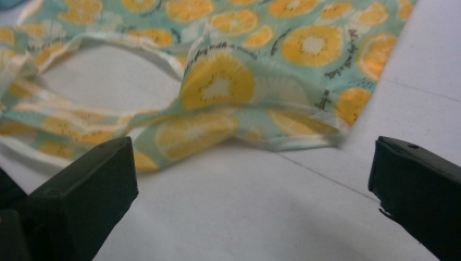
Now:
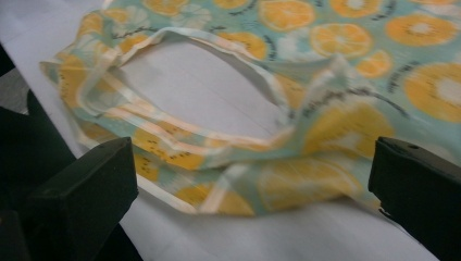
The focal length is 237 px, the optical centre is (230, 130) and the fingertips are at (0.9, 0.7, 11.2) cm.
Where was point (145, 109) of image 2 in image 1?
[60, 104]
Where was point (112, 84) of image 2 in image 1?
[28, 88]
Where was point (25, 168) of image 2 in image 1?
out of view
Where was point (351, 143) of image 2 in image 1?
[225, 89]
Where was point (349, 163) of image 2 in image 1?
[233, 110]
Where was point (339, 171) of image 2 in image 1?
[222, 116]
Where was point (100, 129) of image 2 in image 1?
[13, 125]
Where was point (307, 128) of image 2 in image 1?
[183, 84]
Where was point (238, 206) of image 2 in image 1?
[142, 162]
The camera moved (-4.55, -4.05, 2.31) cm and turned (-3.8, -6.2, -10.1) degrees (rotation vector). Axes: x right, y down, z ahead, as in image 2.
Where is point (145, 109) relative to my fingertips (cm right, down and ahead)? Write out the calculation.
Match in image 1: (60, 104)
Lens distortion: small
With the camera's turn undone = (60, 104) rotated by (3.8, 6.2, 10.1) degrees = (102, 64)
Disparity in y = 64 − 109 = -45 px
Pixels from centre = 64 − 130 = -66 px
Depth = (focal length × move down − pixels from centre × move ahead) ÷ disparity = (237 × (-4.05) − (-66) × 2.31) ÷ (-45) = (-959.85 − (-152.46)) ÷ (-45) = -807.39 ÷ (-45) = 17.9 cm
Right of the camera = (x − centre x) × depth ÷ focal length = (145 − 230) × 17.9 ÷ 237 = -6.4 cm
Down from the camera = (y − centre y) × depth ÷ focal length = (109 − 130) × 17.9 ÷ 237 = -1.6 cm
From the fingertips = (right, down, depth) − fingertips = (-6.4, -1.6, 17.9) − (0.9, 0.7, 11.2) = (-7.3, -2.3, 6.7) cm
Between the fingers? no
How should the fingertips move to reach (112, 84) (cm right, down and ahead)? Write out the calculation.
Match in image 1: (28, 88)
Lens distortion: small
With the camera's turn undone = (28, 88) rotated by (3.8, 6.2, 10.1) degrees = (76, 45)
Disparity in y = 45 − 84 = -39 px
Pixels from centre = 45 − 130 = -85 px
Depth = (focal length × move down − pixels from centre × move ahead) ÷ disparity = (237 × (-4.05) − (-85) × 2.31) ÷ (-39) = (-959.85 − (-196.35)) ÷ (-39) = -763.5 ÷ (-39) = 19.6 cm
Right of the camera = (x − centre x) × depth ÷ focal length = (112 − 230) × 19.6 ÷ 237 = -9.8 cm
Down from the camera = (y − centre y) × depth ÷ focal length = (84 − 130) × 19.6 ÷ 237 = -3.8 cm
From the fingertips = (right, down, depth) − fingertips = (-9.8, -3.8, 19.6) − (0.9, 0.7, 11.2) = (-10.7, -4.5, 8.4) cm
Between the fingers? no
